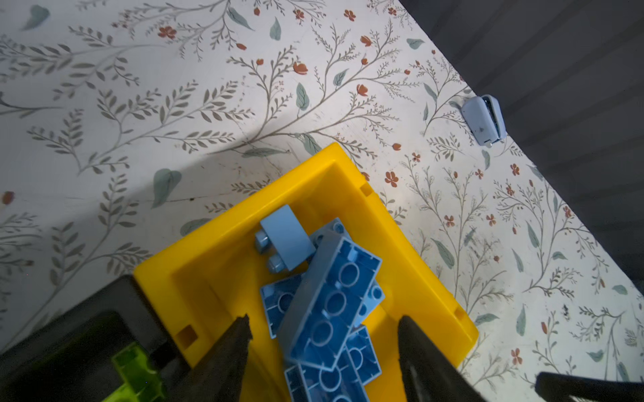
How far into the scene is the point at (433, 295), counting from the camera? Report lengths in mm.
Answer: Roughly 130 mm.
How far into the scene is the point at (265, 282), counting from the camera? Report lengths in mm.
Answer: Roughly 165 mm.
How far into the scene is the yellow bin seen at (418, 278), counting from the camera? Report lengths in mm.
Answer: Roughly 130 mm.
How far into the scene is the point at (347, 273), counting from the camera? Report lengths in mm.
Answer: Roughly 120 mm.
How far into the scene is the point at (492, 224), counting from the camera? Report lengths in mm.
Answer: Roughly 266 mm.
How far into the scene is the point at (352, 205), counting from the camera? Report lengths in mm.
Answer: Roughly 141 mm.
